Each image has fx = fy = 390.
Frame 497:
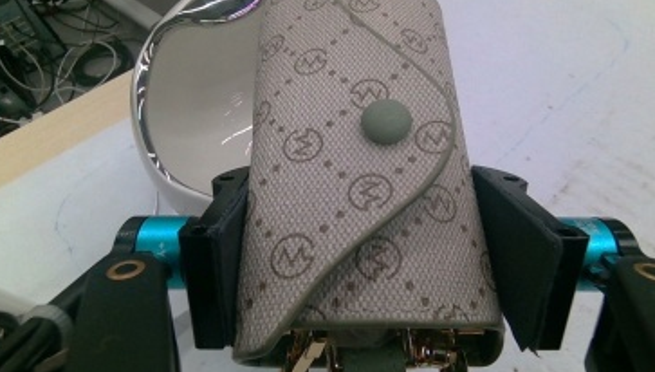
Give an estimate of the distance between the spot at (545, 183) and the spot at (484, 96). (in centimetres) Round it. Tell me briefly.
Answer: It's about 8 cm.
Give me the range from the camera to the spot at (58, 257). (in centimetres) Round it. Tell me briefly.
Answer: About 23 cm.
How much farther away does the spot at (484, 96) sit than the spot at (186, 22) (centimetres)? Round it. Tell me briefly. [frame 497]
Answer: Depth difference is 12 cm.
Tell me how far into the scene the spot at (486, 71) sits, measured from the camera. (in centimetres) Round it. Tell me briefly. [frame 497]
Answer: It's about 29 cm away.
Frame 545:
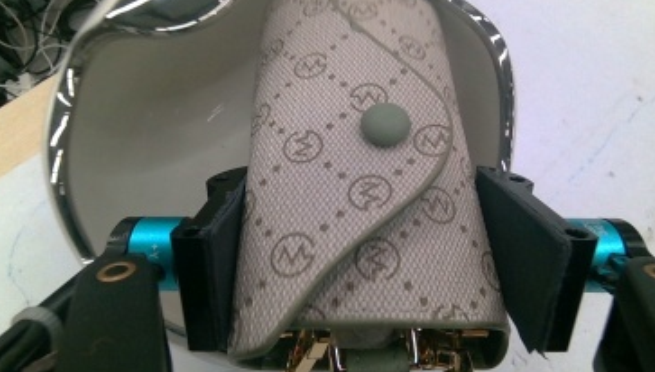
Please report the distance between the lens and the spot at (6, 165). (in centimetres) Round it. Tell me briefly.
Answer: That's 24 cm.
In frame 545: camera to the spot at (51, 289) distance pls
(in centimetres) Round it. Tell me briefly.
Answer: The depth is 19 cm.
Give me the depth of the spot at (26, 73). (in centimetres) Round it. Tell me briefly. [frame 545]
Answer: It's 111 cm away.
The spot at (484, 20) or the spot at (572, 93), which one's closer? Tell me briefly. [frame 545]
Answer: I'd say the spot at (484, 20).
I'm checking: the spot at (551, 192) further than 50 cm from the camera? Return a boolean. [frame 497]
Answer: False
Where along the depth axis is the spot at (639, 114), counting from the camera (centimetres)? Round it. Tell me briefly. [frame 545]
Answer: Roughly 20 cm.
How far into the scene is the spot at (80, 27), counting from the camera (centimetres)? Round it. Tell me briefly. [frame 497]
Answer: The camera is 141 cm from the spot at (80, 27).
